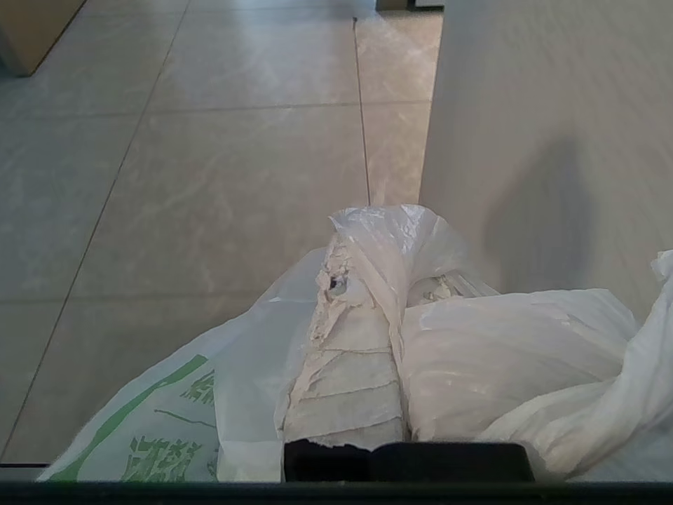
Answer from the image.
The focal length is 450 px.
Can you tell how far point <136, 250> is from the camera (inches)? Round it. 37 inches from the camera.
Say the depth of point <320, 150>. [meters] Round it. 1.13 meters or so.
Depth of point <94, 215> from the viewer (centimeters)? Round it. 102 centimeters from the camera.
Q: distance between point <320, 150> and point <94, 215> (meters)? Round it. The distance is about 0.54 meters.
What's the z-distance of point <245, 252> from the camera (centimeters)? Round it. About 94 centimeters from the camera.
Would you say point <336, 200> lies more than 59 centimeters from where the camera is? Yes.
